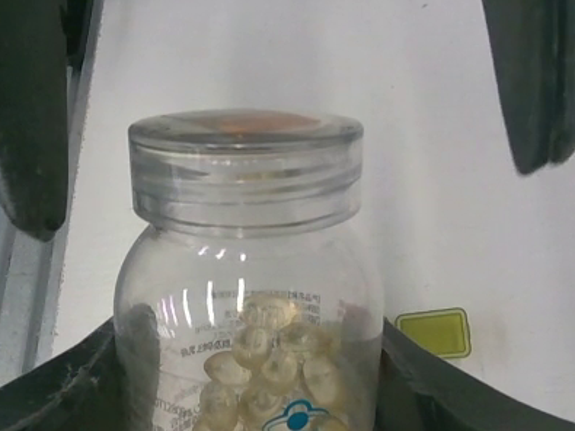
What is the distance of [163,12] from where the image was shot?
48.7cm

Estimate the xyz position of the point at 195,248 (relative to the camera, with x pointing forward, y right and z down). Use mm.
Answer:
(83, -14, 5)

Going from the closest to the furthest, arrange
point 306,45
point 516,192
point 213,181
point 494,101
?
point 213,181 < point 516,192 < point 494,101 < point 306,45

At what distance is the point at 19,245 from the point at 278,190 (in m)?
0.36

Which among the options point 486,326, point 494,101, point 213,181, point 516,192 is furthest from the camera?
point 494,101

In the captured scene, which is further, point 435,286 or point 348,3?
point 348,3

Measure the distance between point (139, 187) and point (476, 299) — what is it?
0.31m

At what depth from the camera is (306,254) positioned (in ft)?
0.28

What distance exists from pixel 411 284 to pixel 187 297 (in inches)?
11.74

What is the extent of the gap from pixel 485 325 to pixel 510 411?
28.8cm

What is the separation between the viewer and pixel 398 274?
0.37 meters

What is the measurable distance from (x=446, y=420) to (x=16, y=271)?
0.37m

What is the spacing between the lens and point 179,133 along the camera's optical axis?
84 millimetres

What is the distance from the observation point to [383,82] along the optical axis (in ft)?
1.45

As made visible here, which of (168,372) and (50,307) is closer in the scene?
(168,372)

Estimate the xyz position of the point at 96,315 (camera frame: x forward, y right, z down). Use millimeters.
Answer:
(360, -125, 65)

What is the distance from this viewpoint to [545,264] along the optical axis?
1.210ft

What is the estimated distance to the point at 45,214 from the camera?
0.346ft

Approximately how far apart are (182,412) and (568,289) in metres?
0.34

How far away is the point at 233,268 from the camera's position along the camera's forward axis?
82mm

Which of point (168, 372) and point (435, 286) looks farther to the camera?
point (435, 286)

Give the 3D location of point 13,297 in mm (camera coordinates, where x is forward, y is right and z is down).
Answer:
(371, -186, 56)

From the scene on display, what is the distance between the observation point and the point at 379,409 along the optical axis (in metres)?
0.11
